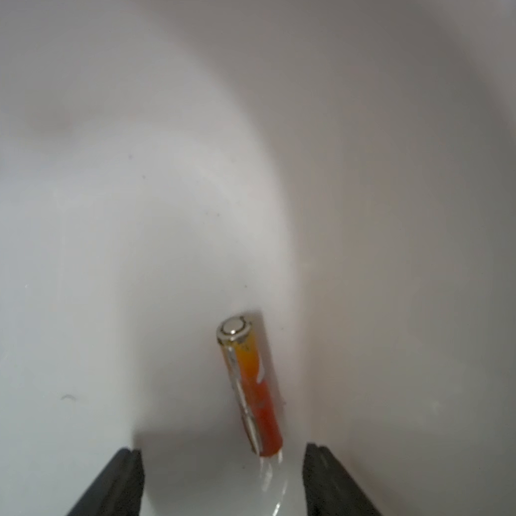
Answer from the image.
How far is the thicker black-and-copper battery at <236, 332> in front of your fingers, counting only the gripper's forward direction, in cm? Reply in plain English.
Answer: The forward offset of the thicker black-and-copper battery at <236, 332> from the gripper's fingertips along the tool axis is 1.6 centimetres.
